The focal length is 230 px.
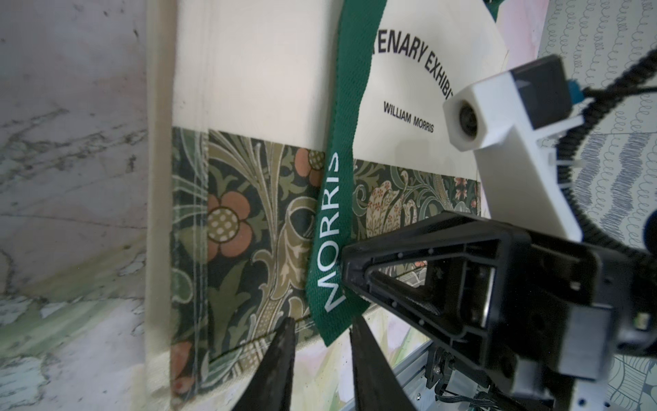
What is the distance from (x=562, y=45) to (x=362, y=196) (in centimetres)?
78.3

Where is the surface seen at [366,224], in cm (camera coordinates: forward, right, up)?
(16.9, 3.1, -1.7)

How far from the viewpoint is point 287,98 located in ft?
0.36

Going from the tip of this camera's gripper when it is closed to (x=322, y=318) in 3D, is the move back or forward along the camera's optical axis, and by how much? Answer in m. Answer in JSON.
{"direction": "forward", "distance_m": 0.040}

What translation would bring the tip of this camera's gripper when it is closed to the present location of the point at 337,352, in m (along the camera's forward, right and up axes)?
(0.126, 0.013, -0.087)

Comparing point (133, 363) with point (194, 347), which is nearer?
point (194, 347)

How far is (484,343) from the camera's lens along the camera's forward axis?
0.11 meters

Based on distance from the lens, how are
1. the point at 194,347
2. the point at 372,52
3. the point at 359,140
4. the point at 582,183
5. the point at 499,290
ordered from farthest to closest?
the point at 582,183 → the point at 359,140 → the point at 372,52 → the point at 499,290 → the point at 194,347

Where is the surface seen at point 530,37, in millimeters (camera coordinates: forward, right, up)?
(480, 430, 315)

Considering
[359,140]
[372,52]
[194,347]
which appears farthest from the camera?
[359,140]

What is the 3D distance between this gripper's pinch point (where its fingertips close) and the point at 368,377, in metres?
0.03

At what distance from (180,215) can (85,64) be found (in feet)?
0.22

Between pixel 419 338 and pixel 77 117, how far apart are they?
41.4 centimetres

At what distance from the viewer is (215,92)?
92mm

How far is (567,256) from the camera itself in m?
0.10

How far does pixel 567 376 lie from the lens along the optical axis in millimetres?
92

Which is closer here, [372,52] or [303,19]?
[303,19]

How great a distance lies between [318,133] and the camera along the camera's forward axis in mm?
126

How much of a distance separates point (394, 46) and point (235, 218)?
0.14m

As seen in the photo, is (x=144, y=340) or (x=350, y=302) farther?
(x=350, y=302)

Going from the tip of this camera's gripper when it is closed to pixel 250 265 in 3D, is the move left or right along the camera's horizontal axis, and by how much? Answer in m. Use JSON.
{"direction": "left", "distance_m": 0.034}

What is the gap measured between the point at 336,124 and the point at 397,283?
9.6 centimetres

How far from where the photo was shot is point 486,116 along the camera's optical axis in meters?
0.12

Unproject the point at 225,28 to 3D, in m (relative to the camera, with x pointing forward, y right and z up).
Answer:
(0.090, -0.039, 0.063)

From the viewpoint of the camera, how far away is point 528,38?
472mm

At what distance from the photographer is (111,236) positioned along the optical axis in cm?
10.2

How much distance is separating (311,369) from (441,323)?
5.25 inches
